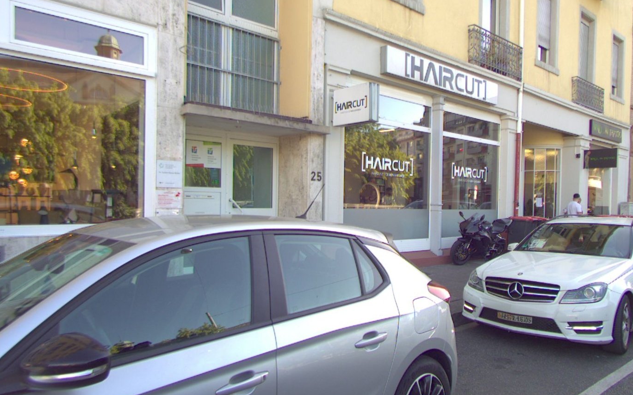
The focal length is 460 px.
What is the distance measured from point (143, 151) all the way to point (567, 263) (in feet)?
17.6

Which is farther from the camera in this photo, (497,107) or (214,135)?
(497,107)

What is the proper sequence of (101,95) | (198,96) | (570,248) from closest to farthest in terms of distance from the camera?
(570,248) < (198,96) < (101,95)

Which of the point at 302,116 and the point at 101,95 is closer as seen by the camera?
the point at 302,116

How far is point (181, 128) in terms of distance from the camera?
20.7 feet

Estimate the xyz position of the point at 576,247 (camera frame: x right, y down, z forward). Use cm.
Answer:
(337, 62, 582)

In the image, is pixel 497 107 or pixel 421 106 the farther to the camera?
pixel 497 107

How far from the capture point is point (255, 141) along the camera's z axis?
8080mm

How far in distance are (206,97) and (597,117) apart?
13824 millimetres

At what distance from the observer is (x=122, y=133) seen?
7.49 metres

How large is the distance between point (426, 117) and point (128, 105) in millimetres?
6149

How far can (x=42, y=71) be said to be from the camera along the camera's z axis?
6190 mm

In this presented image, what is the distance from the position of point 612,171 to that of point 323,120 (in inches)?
580

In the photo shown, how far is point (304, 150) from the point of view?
7.83 m

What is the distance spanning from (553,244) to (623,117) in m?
14.0

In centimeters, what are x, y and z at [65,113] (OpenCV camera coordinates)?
(-577, -186, 1083)

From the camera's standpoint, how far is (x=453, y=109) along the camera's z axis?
10.5 meters

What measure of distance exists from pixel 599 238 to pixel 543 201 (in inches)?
329

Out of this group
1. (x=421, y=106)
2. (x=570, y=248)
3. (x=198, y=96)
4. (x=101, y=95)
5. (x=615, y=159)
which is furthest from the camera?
(x=615, y=159)

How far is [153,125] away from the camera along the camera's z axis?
20.2ft

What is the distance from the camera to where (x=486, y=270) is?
216 inches

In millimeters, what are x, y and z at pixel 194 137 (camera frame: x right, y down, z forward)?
(-1927, -904, 7347)

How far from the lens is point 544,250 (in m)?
5.70
